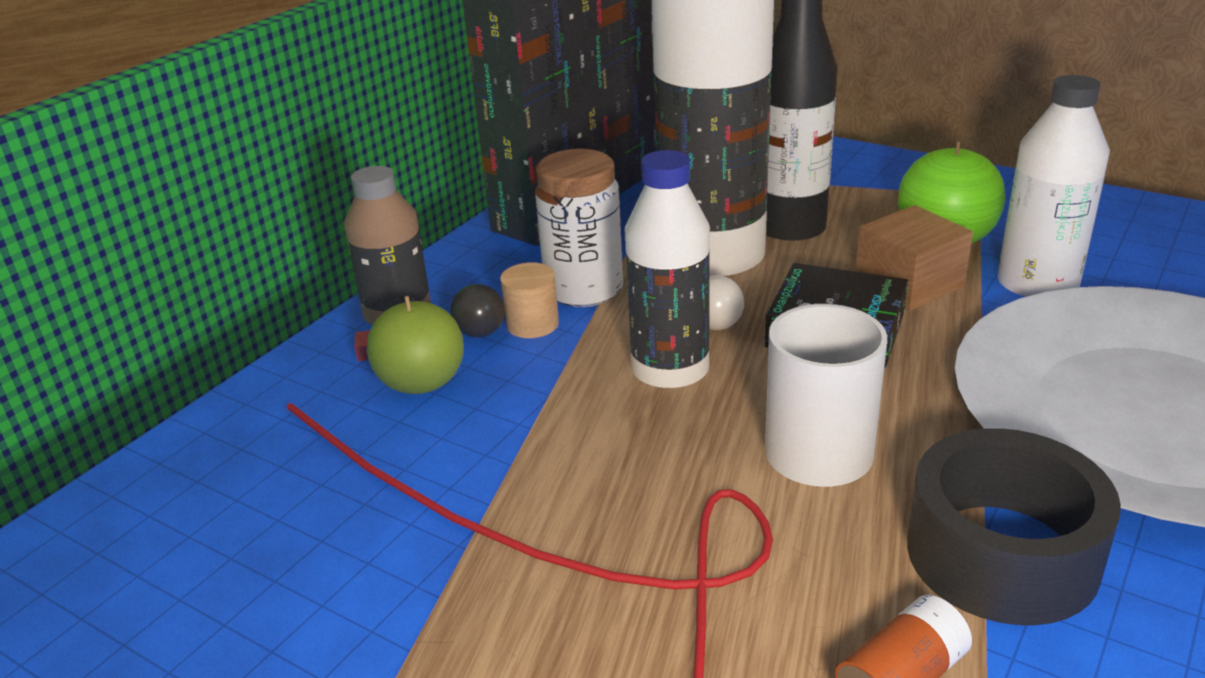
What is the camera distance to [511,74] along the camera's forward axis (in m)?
0.83

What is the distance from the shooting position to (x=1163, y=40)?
953mm

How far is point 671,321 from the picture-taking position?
696 mm

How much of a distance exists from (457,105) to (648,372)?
65.5cm

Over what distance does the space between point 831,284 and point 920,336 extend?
7.3cm

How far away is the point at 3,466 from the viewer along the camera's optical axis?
2.925 feet

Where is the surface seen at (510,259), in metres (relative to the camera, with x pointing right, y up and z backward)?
(-0.077, 0.067, -0.893)

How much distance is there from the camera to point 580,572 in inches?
23.06

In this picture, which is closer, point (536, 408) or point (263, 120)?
point (536, 408)

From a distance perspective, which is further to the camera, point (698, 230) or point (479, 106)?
point (479, 106)

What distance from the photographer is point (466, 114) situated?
1288 millimetres

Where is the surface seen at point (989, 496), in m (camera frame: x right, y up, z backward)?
(0.220, -0.089, -0.607)

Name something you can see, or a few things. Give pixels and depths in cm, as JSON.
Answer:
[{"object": "bottle", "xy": [384, 244], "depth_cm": 77.3}]

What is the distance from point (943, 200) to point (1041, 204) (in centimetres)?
8.0

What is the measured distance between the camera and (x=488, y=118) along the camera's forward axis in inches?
34.29

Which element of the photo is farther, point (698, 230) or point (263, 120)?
point (263, 120)

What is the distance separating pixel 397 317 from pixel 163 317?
389 millimetres

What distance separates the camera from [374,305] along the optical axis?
0.80 m
